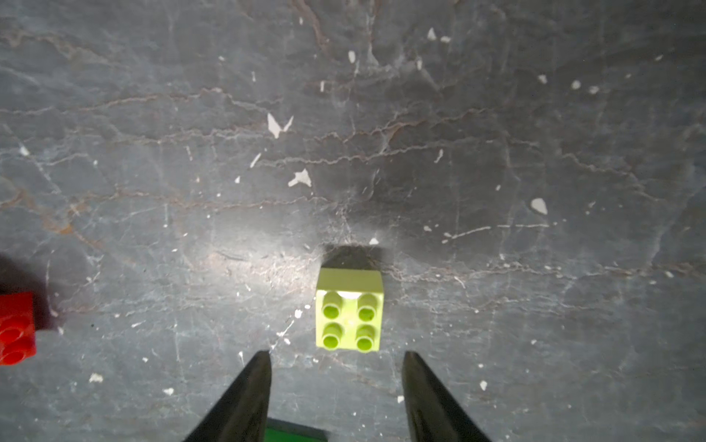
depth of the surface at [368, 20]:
9.7 centimetres
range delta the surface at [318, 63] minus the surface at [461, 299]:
-3.1 centimetres
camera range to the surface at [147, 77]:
10.8 centimetres
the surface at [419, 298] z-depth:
13.5 centimetres
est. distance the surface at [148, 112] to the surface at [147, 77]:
1.4 centimetres
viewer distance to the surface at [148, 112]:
11.3 centimetres
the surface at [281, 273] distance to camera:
13.5 centimetres
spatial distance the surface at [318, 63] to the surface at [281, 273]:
9.6 centimetres
